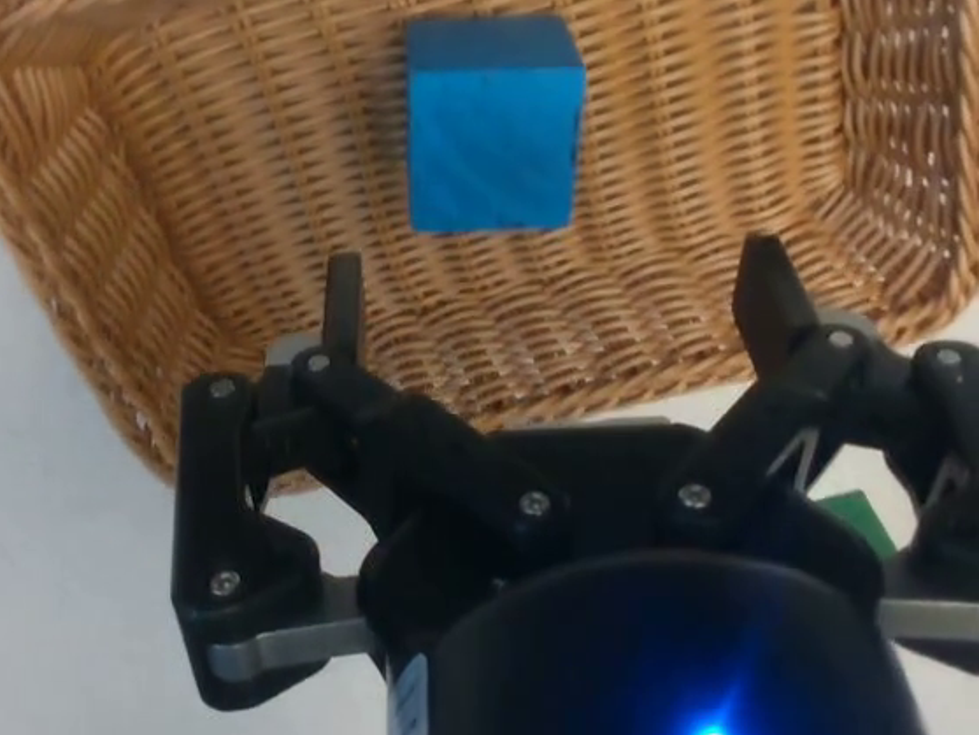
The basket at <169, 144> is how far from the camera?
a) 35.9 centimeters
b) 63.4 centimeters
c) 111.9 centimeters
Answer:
a)
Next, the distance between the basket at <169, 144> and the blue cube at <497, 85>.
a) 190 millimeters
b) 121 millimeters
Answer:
b)
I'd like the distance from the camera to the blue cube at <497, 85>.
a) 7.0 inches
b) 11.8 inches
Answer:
b)
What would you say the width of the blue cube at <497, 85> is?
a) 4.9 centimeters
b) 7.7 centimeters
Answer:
a)
